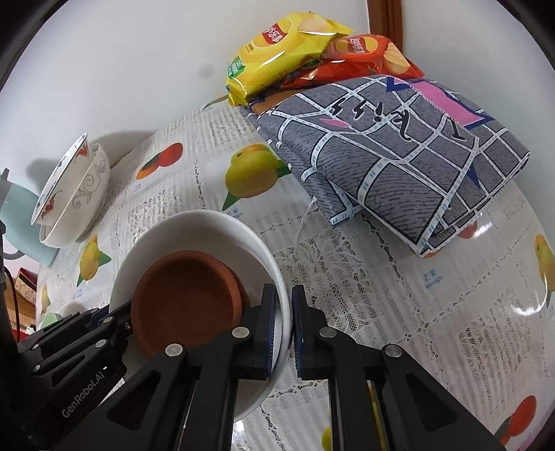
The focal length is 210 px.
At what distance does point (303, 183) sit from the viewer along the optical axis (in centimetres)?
17.0

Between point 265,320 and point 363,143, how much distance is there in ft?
0.393

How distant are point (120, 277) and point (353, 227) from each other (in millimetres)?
171

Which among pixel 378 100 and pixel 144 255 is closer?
pixel 144 255

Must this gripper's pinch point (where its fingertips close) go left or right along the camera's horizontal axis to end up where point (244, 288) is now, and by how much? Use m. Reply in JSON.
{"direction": "left", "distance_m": 0.021}

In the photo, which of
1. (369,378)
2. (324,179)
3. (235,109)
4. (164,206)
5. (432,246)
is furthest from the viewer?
(235,109)

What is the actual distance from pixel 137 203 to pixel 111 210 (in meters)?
0.067

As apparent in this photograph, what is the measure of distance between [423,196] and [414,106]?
0.145 meters

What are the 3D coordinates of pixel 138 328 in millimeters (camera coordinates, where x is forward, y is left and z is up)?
(97, 85, -54)

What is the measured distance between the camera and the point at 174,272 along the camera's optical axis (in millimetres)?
116

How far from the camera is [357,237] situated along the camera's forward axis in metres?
0.150

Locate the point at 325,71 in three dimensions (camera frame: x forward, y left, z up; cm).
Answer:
(22.0, -5.9, 22.1)

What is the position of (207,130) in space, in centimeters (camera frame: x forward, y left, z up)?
(26.5, 10.5, 15.1)

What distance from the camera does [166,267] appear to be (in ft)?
0.377

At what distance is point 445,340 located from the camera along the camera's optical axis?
0.104 metres

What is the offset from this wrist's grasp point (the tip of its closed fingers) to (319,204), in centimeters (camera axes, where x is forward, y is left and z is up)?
(2.4, -2.7, 6.0)

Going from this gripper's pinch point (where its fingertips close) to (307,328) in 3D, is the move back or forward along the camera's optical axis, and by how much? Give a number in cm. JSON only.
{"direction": "back", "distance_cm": 4.8}

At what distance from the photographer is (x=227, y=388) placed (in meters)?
0.051

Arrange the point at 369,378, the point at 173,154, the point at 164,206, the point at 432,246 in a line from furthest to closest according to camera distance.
the point at 173,154
the point at 164,206
the point at 432,246
the point at 369,378

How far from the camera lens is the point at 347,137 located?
12.8cm

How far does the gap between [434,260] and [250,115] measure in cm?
26.1

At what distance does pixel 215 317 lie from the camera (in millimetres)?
107

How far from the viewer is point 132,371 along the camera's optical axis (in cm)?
8.6

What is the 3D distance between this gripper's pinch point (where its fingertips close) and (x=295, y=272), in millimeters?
26

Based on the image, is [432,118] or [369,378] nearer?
[369,378]

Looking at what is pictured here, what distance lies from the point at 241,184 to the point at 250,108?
0.450ft

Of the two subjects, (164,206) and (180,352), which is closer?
(180,352)
